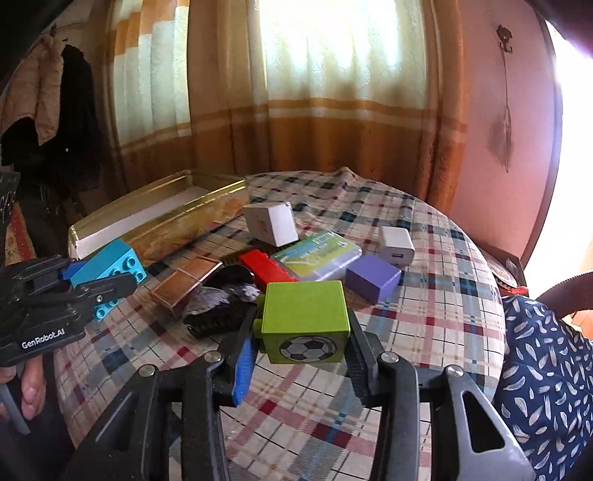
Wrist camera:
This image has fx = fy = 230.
farther from lens, pixel (432, 224) or pixel (302, 275):
Pixel (432, 224).
camera depth of pixel (307, 175):
47.8 cm.
pixel (128, 164) observed depth:
108.0 cm.
spatial distance pixel (302, 275) to pixel (128, 164):
154.8 cm.
pixel (280, 293) z distance from camera:
10.6 cm.
viewer distance to pixel (410, 107):
50.8 cm.
depth reading for pixel (359, 228):
29.9 cm.
